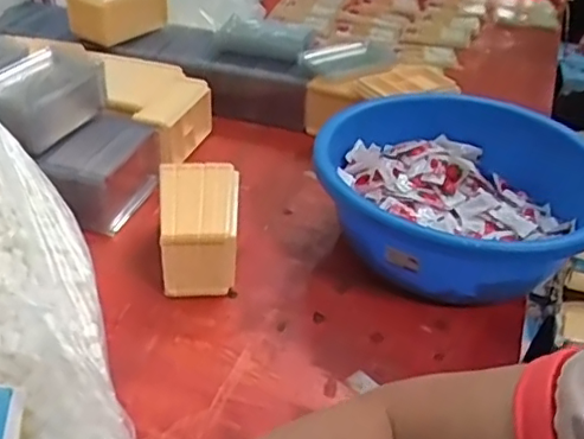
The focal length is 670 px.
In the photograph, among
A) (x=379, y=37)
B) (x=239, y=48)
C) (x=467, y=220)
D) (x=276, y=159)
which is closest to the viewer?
(x=467, y=220)

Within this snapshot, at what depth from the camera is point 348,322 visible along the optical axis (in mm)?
678

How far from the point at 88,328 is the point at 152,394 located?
0.318ft

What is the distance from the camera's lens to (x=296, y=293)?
0.713m

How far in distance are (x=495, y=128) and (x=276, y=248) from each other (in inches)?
12.25

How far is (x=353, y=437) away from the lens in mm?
328

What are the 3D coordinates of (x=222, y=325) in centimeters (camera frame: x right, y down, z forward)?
(-7.0, 10.7, 67.3)

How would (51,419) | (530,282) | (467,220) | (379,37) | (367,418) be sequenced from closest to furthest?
(367,418) → (51,419) → (530,282) → (467,220) → (379,37)

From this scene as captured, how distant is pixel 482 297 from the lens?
0.681 m

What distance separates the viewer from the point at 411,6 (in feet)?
4.756

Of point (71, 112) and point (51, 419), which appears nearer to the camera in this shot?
point (51, 419)

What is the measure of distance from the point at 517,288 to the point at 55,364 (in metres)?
0.441

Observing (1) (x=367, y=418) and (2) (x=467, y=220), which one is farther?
(2) (x=467, y=220)

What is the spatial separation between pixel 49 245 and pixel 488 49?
111.5cm

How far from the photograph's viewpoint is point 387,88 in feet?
3.015

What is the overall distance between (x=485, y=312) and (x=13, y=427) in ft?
1.520

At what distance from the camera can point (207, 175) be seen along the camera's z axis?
74.7 centimetres

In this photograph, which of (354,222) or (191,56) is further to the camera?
(191,56)

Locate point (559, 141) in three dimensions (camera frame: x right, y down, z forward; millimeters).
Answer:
(328, -95, 824)

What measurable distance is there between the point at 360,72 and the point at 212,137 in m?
0.231

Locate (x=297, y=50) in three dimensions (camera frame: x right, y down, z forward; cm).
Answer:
(0.9, -24.6, 97.7)

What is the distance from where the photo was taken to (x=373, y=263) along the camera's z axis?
2.341ft

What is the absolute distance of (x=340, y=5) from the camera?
1.439m
